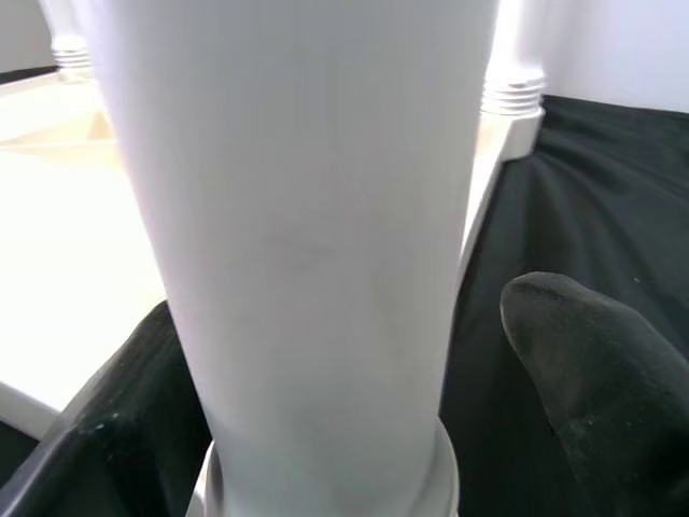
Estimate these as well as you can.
Please tell me the depth of the surface at (620,407) as seen from the camera. [cm] Roughly is fine. Digits only.
6

Please report the distance between the lens and the surface at (571,411). [cm] Roughly is fine. Digits only.
7

What distance is the surface at (201,402) from the camera at (cm)? Roughly is fine. Digits only.
7

whether the surface at (301,481) is farther from the viewer than the surface at (676,311)
nope

Please identify which of the surface at (426,441) and the surface at (590,263) is nearest the camera.
surface at (426,441)

